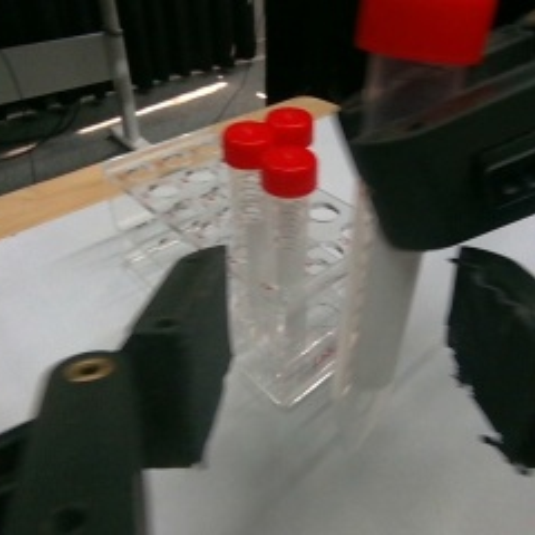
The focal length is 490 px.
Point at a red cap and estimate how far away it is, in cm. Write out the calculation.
Pixel: (420, 30)
Endpoints: (357, 32), (487, 32)
Apparent span = 487 - 357 = 130 px
True span ~ 2.2 cm
Depth = focal length * true span / apparent span = 490 * 2.2 / 130 = 8.3 cm
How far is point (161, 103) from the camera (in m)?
2.109
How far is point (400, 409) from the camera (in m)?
0.242
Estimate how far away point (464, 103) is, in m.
0.079
